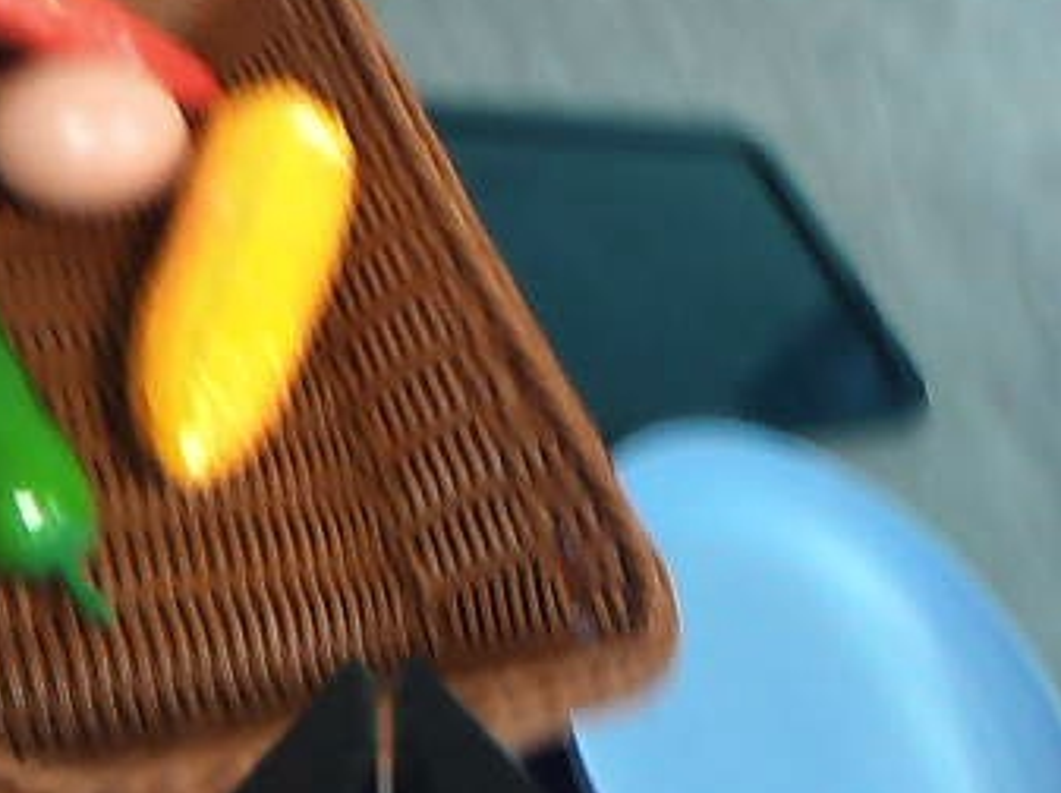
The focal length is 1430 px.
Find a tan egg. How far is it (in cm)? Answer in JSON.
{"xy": [80, 133], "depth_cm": 38.5}
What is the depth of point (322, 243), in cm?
39.1
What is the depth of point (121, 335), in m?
0.395
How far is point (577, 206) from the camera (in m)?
0.552
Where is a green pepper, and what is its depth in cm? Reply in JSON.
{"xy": [1, 473], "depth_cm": 31.5}
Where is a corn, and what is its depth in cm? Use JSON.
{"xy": [247, 262], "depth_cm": 36.9}
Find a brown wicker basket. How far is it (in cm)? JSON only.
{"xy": [429, 511], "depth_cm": 39.3}
